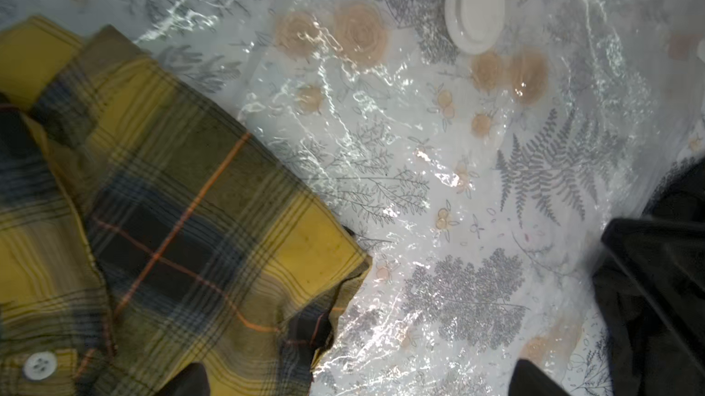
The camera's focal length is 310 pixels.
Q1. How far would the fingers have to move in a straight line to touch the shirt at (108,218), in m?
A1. 0.139

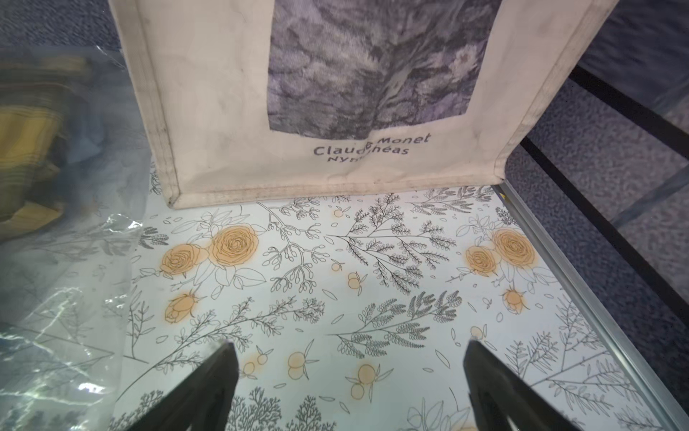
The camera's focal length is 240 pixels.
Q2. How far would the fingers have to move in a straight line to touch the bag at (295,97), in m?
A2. 0.147

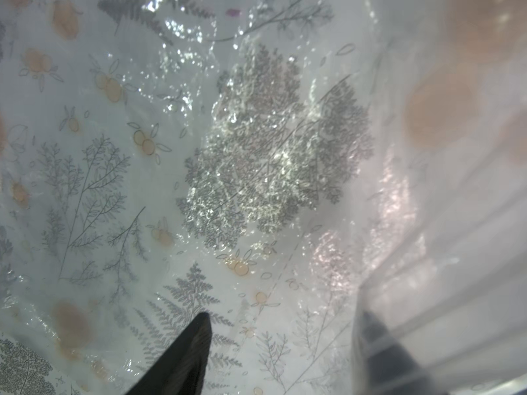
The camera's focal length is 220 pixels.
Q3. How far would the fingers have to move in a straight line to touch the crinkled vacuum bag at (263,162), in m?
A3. 0.076

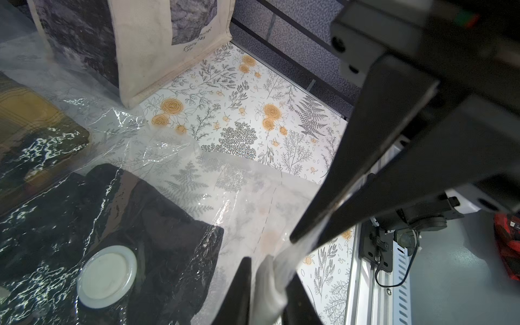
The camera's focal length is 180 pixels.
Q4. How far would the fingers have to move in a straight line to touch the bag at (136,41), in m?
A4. 0.338

